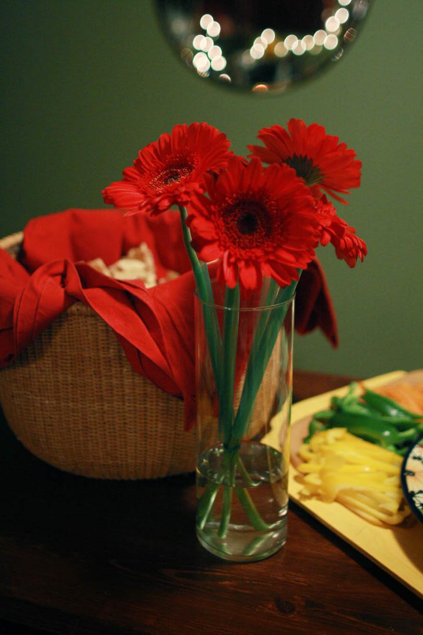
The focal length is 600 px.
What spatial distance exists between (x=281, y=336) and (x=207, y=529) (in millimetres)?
224

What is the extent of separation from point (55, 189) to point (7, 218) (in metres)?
0.19

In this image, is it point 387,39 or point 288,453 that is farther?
point 387,39

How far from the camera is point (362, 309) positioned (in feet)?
5.16

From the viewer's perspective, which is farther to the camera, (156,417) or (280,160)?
(156,417)

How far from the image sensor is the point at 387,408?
0.84m

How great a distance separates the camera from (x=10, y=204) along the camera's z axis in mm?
1764

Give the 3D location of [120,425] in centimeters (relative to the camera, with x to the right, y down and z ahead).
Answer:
(-11, 13, 71)

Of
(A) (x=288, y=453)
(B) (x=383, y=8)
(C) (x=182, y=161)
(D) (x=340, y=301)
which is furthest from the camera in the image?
(D) (x=340, y=301)

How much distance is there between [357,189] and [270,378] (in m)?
0.98

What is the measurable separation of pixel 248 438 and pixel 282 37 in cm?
44

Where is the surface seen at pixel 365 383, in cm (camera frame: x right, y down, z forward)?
(25, 11, 98)

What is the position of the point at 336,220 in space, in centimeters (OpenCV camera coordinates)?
(11, -8, 53)

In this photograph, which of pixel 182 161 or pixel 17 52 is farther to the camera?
pixel 17 52

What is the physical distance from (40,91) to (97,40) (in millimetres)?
220

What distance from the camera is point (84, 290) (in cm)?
67

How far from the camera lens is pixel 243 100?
1.49 meters

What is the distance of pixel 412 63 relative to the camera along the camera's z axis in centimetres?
136

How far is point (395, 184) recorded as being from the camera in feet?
4.75

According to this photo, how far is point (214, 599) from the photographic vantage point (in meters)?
0.59

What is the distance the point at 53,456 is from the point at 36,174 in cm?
116

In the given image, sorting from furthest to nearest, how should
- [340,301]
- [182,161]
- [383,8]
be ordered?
1. [340,301]
2. [383,8]
3. [182,161]

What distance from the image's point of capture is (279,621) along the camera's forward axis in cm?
56
